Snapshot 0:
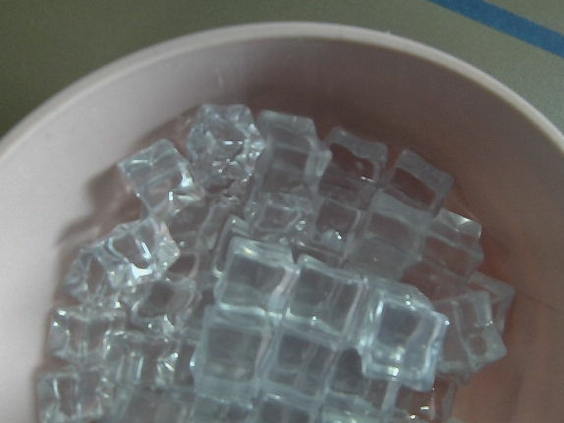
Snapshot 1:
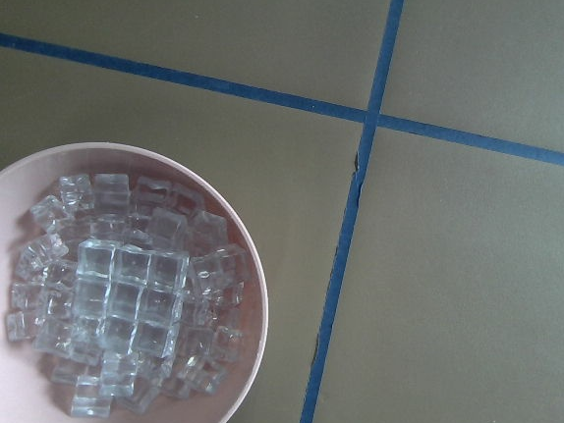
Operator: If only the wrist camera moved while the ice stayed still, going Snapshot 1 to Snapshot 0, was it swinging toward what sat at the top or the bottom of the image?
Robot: the bottom
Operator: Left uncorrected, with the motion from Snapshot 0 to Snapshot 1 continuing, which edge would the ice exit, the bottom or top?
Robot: bottom
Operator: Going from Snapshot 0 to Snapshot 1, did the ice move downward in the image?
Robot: yes
